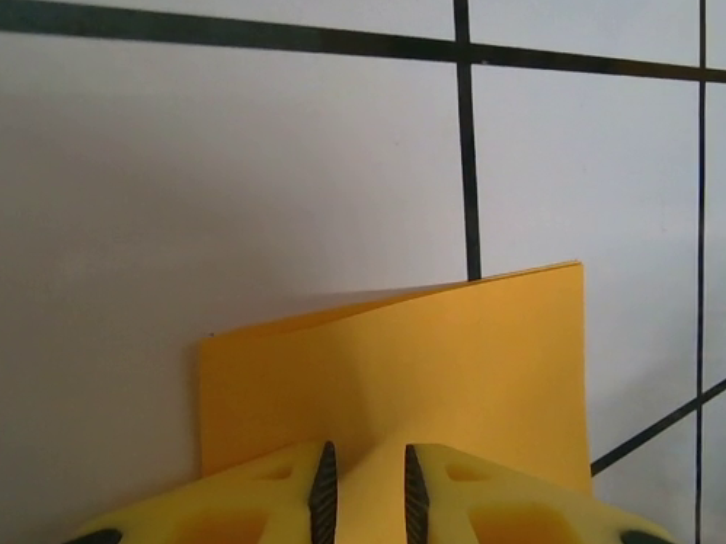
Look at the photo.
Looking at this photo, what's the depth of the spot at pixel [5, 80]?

The camera is 6.5 centimetres from the spot at pixel [5, 80].

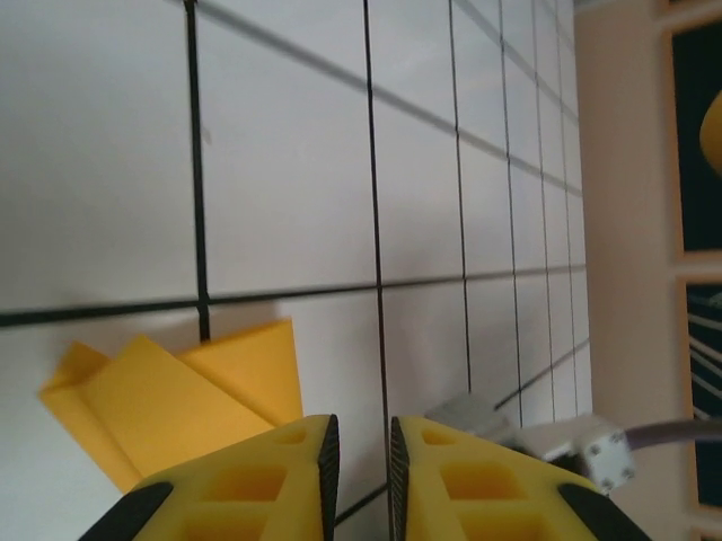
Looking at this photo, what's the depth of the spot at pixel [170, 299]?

The camera is 13.7 centimetres from the spot at pixel [170, 299].

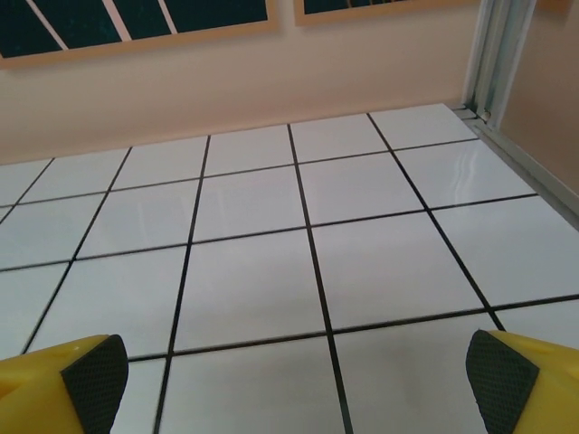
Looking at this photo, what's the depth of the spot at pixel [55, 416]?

The camera is 6.8 centimetres from the spot at pixel [55, 416].

